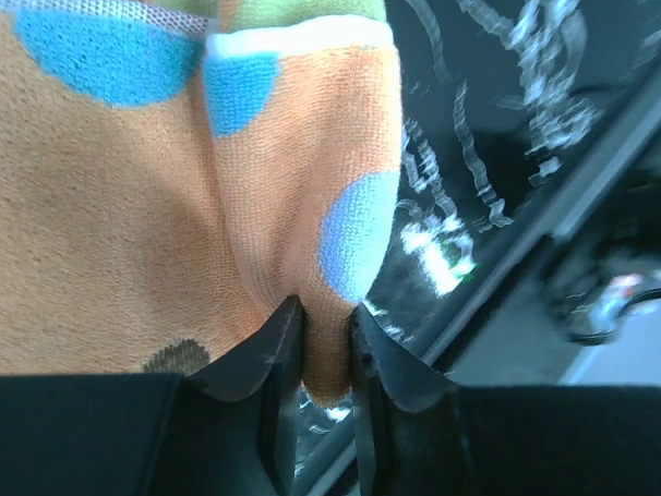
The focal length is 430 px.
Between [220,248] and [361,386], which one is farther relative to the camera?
[220,248]

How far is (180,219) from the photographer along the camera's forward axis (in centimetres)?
14.4

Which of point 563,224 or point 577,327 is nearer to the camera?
point 563,224

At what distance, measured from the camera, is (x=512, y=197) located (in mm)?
244

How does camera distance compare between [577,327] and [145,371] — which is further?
[577,327]

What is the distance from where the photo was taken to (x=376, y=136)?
12.7cm

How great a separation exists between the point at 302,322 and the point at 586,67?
0.779ft

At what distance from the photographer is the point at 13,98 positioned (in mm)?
117

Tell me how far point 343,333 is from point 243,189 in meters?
0.055

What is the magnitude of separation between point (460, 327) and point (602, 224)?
0.422ft

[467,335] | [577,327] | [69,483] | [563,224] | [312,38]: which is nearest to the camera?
[69,483]

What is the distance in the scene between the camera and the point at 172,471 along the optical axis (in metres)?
0.036

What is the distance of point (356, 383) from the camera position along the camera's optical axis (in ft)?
0.399

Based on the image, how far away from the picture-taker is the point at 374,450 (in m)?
0.073

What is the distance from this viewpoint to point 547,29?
8.81 inches

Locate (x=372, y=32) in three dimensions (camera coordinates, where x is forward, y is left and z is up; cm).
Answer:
(12.6, -1.2, 6.4)

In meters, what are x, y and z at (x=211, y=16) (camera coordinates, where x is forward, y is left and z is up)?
(0.134, 0.038, 0.073)

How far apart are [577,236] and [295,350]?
0.249m

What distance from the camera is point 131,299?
0.144m

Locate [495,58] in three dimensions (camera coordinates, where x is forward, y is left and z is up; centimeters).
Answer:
(21.0, -8.2, 9.4)

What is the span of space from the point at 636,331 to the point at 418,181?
0.293 m

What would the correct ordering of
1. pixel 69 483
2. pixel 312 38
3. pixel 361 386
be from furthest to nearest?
pixel 312 38
pixel 361 386
pixel 69 483

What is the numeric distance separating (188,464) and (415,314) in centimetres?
19.8
